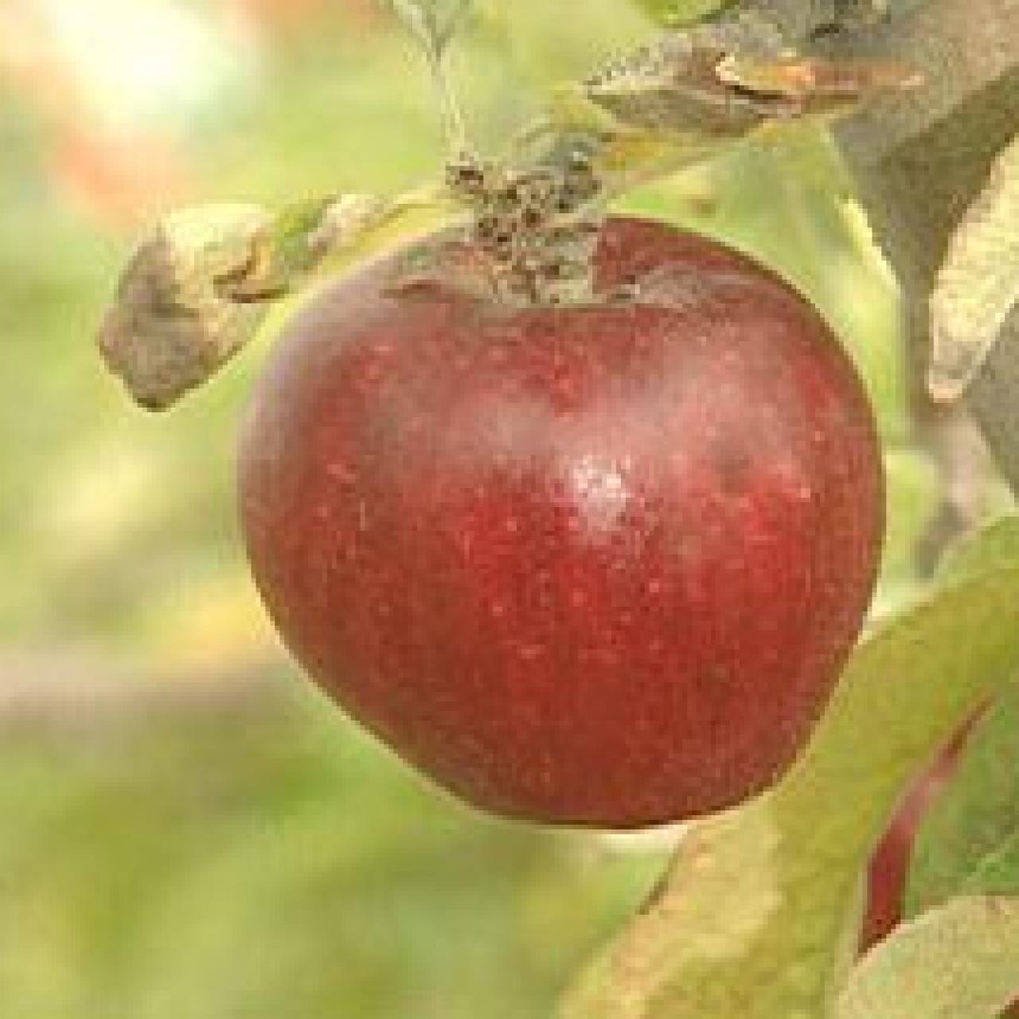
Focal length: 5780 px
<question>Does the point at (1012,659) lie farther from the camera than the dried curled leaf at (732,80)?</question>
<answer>Yes.</answer>
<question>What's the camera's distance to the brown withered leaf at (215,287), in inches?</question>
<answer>24.7</answer>
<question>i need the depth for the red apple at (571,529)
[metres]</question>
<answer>0.638</answer>
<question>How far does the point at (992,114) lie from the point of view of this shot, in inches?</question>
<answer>24.9</answer>
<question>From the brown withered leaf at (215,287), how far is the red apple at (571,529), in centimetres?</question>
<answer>4.8</answer>
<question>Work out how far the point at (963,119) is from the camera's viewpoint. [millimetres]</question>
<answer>633</answer>
